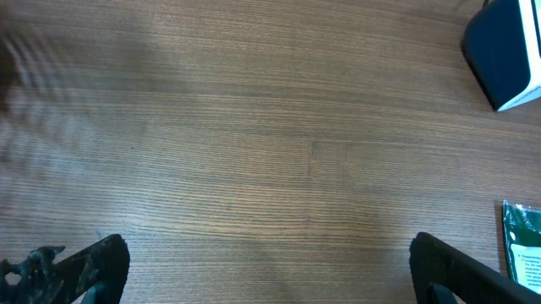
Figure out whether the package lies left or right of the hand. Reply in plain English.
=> From the hand's current position, the package is to the right.
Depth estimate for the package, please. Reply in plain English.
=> The camera is separated from the package by 29.5 centimetres.
